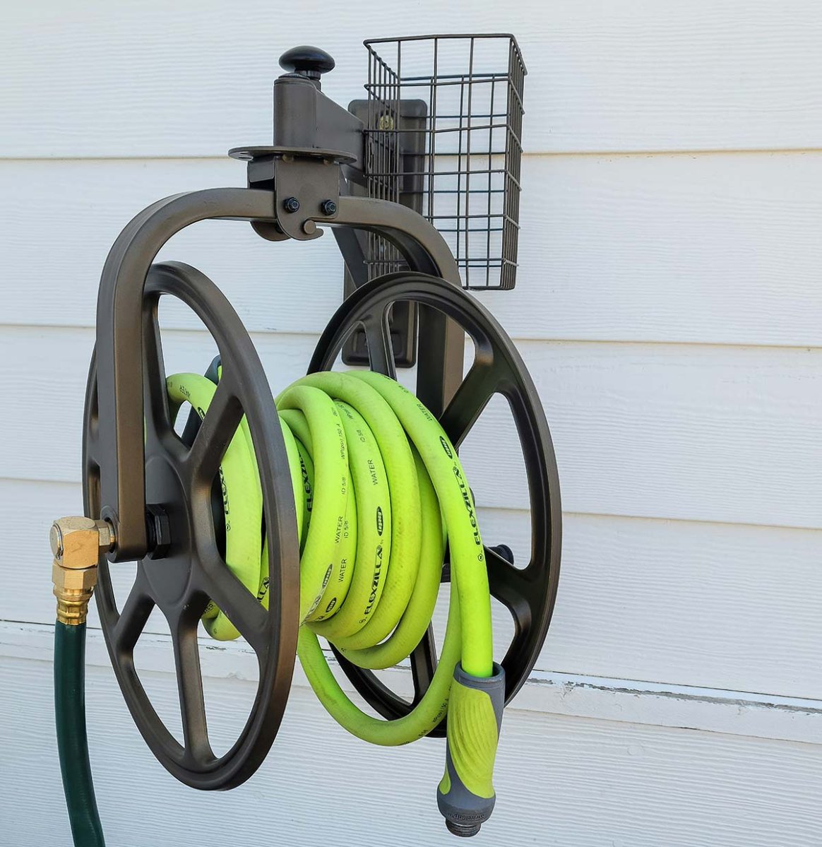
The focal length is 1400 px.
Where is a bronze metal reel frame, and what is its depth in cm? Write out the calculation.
Location: (184, 475)
Edges: (171, 771), (358, 199)
Size in the image = sqrt((358 - 171)^2 + (771 - 199)^2) = 602 px
Actual size: about 44.0 cm
Depth = focal length * actual size / size in the image = 1400 * 44.0 / 602 = 102.3 cm
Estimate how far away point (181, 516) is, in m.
1.019
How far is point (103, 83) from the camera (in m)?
1.464
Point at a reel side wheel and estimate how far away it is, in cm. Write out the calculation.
Location: (197, 546)
Edges: (188, 267), (210, 788)
Size in the image = sqrt((210 - 188)^2 + (788 - 267)^2) = 521 px
Actual size: about 37.3 cm
Depth = focal length * actual size / size in the image = 1400 * 37.3 / 521 = 100.2 cm
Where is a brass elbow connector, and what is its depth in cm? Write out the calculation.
Location: (77, 563)
Edges: (68, 624), (85, 518)
Size in the image = sqrt((85 - 68)^2 + (624 - 518)^2) = 107 px
Actual size: about 7.7 cm
Depth = focal length * actual size / size in the image = 1400 * 7.7 / 107 = 100.7 cm
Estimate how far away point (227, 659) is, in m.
1.534
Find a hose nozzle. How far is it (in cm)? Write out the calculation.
Location: (471, 750)
Edges: (460, 837), (494, 664)
Size in the image = sqrt((494 - 460)^2 + (837 - 664)^2) = 176 px
Actual size: about 12.8 cm
Depth = focal length * actual size / size in the image = 1400 * 12.8 / 176 = 101.8 cm
